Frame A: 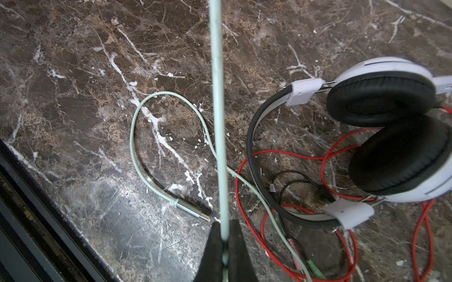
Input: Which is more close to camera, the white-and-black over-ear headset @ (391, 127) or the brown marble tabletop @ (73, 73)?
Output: the white-and-black over-ear headset
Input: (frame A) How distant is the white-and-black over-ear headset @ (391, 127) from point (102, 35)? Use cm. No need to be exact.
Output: around 45 cm
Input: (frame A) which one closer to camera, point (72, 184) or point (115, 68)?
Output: point (72, 184)
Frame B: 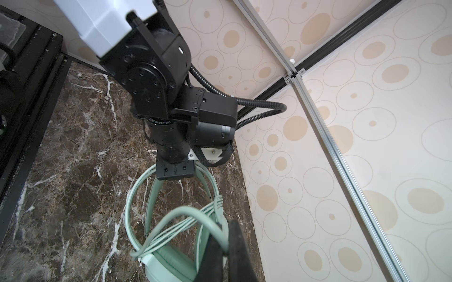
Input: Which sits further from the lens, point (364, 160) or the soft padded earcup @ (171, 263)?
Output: point (364, 160)
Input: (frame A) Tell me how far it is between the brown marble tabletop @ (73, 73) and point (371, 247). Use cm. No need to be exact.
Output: around 50 cm
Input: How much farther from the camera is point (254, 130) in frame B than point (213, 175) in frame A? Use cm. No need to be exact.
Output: 61 cm
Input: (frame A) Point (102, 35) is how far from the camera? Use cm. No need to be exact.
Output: around 27 cm
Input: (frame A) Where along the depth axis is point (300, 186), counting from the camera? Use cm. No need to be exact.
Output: around 23 cm
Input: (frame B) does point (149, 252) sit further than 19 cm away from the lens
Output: yes
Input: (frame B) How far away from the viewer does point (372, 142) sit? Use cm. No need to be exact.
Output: around 50 cm
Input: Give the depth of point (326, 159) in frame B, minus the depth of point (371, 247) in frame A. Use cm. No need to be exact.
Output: 37 cm
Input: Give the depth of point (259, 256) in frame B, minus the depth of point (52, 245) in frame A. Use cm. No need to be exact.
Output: 46 cm
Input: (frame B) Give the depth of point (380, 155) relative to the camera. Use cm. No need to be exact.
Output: around 48 cm
